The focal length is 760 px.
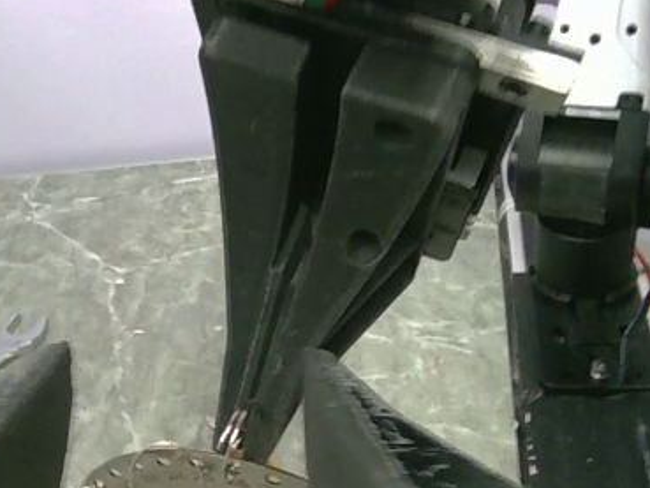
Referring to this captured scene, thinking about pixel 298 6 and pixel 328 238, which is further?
pixel 328 238

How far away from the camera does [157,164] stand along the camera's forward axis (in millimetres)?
809

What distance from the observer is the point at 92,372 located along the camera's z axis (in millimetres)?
568

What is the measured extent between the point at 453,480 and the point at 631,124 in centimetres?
40.0

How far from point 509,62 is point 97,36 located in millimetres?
718

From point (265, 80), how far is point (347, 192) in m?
0.031

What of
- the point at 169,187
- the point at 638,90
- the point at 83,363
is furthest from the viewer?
the point at 169,187

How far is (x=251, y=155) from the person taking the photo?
0.549 ft

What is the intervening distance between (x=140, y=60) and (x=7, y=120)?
193 millimetres

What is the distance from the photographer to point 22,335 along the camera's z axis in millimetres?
610

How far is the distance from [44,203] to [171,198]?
0.487 ft

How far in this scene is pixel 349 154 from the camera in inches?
6.19

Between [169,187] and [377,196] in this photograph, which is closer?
[377,196]

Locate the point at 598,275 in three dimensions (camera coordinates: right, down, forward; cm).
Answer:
(17.2, 2.1, 51.5)

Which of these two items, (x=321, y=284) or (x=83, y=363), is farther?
(x=83, y=363)

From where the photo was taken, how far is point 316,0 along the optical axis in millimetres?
152

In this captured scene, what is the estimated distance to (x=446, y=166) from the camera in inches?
7.12

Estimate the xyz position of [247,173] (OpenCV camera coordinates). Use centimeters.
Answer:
(-1.8, -1.6, 17.2)

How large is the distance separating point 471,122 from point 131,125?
0.722 metres

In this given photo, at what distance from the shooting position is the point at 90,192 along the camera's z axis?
783 mm

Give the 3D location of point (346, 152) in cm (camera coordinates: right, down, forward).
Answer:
(0.4, -1.8, 15.7)

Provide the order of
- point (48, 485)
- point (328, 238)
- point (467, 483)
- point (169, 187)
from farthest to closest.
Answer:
point (169, 187) → point (328, 238) → point (48, 485) → point (467, 483)

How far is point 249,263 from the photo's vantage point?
185 millimetres
